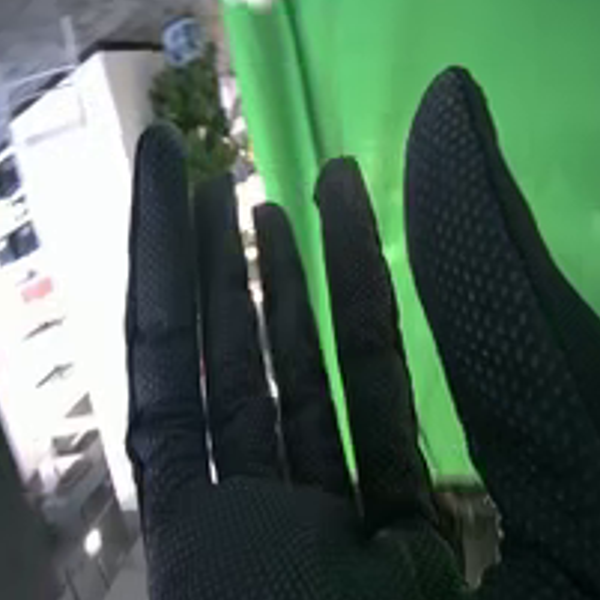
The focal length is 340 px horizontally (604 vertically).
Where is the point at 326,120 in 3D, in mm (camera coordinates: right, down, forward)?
(96, -363, 1214)

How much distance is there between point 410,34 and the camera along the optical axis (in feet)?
3.415

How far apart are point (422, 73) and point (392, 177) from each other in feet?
0.666

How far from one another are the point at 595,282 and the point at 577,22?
0.427 m

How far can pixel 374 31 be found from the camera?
1079 millimetres

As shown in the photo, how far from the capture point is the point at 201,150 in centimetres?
271.2

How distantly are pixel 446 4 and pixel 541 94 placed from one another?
0.999ft

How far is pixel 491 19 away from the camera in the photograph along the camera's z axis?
3.149 ft

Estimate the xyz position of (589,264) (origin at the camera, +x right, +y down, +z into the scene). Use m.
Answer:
(0.864, -0.060, 1.001)

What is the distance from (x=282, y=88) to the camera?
4.092 ft

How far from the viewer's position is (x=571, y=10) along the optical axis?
89.5 cm

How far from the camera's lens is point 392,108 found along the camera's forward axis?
110.4 cm

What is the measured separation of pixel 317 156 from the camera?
4.107ft

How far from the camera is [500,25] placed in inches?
37.58

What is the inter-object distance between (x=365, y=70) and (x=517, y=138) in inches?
18.64

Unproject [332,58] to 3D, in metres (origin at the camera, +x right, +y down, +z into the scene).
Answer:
(0.113, -0.468, 1.156)

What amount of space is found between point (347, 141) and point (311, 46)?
228 mm

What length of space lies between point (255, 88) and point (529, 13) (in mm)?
859
